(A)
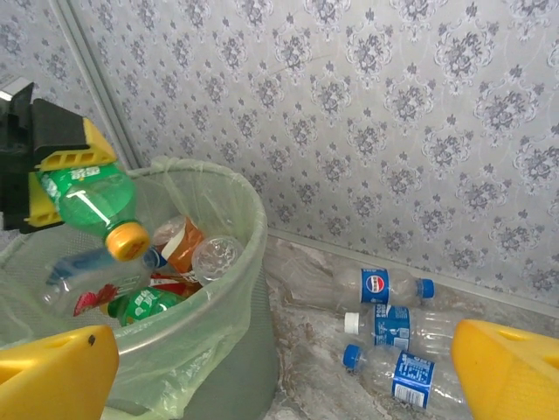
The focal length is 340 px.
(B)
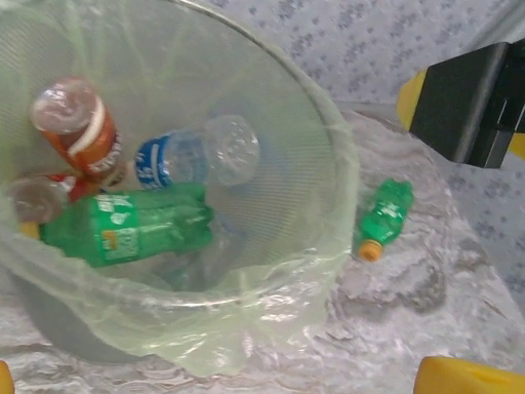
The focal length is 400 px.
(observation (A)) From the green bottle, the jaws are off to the right as seen in the photo.
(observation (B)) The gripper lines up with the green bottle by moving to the left.
